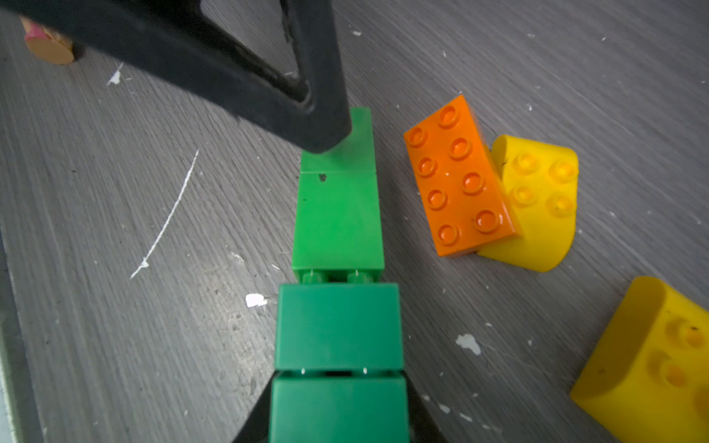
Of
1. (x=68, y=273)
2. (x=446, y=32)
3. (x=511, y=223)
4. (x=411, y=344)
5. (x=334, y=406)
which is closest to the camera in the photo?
(x=334, y=406)

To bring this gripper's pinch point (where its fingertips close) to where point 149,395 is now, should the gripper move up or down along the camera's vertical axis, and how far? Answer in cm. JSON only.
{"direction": "down", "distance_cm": 2.8}

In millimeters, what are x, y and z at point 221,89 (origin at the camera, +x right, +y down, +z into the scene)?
(-30, -32, 63)

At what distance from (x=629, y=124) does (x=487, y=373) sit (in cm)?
15.1

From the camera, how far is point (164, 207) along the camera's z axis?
0.149 meters

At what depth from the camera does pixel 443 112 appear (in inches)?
4.57

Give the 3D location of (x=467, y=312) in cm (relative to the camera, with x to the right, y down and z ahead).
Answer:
(6.0, 3.9, 11.8)

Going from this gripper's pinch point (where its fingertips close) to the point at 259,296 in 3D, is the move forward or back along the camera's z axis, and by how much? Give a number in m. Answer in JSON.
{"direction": "forward", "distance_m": 0.034}

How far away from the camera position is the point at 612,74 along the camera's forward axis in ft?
0.483

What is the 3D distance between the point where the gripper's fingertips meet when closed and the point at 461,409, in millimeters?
59

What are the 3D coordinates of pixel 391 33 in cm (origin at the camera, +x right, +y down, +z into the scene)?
(3.5, -12.3, 17.1)

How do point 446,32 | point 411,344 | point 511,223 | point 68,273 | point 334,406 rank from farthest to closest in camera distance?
point 446,32, point 68,273, point 411,344, point 511,223, point 334,406

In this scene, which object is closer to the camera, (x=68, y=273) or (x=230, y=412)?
(x=230, y=412)

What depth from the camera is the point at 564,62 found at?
0.152m

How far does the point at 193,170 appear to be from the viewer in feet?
0.506

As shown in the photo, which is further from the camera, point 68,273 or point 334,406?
point 68,273

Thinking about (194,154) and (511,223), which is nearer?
(511,223)

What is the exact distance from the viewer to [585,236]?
12.3cm

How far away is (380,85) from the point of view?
0.160m

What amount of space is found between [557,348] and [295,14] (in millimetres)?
155

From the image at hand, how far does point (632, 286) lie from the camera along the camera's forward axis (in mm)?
113

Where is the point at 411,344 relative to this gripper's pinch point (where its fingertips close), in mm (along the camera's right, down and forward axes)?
(32, 2, 21)

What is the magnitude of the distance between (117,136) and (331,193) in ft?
0.560

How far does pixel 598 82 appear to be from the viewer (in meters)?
0.147

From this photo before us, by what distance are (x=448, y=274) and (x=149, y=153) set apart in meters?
0.193

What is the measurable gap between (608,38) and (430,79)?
4.43 inches

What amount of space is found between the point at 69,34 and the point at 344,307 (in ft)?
0.255
